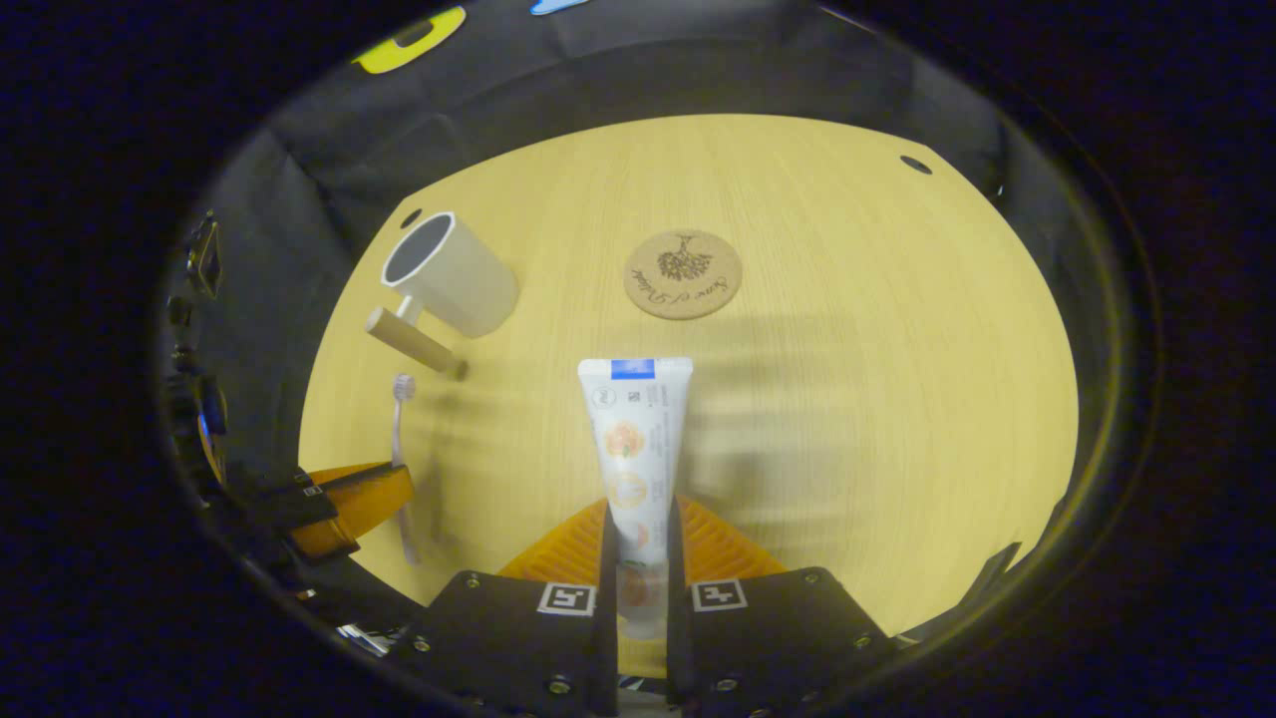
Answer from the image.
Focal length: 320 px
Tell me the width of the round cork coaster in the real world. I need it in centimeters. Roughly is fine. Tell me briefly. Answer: Looks like 9 cm.
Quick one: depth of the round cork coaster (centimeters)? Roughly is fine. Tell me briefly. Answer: Around 24 cm.
